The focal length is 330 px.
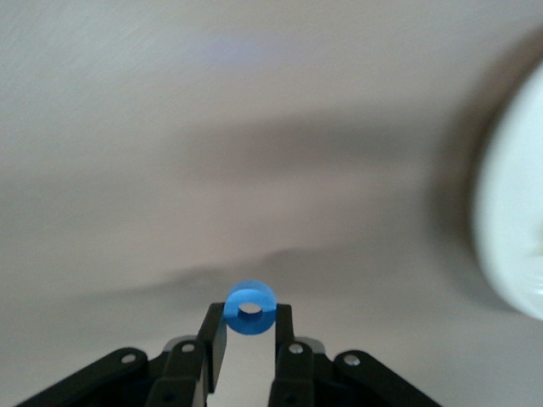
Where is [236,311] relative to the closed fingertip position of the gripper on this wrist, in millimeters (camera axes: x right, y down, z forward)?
(-6, -13, -19)

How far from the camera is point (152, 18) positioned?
15.6cm

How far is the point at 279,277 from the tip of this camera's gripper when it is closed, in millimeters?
49

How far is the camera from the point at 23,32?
0.15 metres

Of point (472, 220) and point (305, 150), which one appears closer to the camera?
point (305, 150)

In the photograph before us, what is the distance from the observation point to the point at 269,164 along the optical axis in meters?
0.18

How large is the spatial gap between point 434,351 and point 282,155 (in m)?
0.19

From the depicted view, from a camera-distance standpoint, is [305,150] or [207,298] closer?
[305,150]

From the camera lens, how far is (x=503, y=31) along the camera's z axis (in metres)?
0.17

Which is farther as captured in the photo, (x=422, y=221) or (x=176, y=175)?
(x=422, y=221)

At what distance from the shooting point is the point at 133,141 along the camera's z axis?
17.3 cm

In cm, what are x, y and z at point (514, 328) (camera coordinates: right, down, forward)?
(17.7, 9.1, 23.9)

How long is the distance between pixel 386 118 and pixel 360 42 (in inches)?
1.65

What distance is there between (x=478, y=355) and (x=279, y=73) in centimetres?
24.9

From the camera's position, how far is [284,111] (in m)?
0.17

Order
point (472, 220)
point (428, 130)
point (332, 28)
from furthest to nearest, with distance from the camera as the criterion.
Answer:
point (472, 220), point (428, 130), point (332, 28)

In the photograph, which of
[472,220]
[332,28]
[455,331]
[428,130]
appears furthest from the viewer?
[455,331]

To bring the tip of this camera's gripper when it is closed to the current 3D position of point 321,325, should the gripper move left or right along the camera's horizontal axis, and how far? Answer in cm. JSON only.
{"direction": "right", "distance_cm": 4.3}

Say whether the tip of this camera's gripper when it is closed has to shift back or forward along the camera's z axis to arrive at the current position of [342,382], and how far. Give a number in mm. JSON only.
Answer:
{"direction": "back", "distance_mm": 59}

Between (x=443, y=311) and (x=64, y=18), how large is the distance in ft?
0.92

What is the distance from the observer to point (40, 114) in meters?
0.17

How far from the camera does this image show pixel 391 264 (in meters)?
0.21

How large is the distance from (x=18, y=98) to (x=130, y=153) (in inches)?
2.27

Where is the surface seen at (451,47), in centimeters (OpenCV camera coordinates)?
(9.4, -8.3, 17.2)

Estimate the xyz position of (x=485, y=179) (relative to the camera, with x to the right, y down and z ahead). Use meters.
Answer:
(0.112, -0.014, 0.172)

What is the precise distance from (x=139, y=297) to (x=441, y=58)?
22.2 centimetres

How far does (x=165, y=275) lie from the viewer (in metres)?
0.20
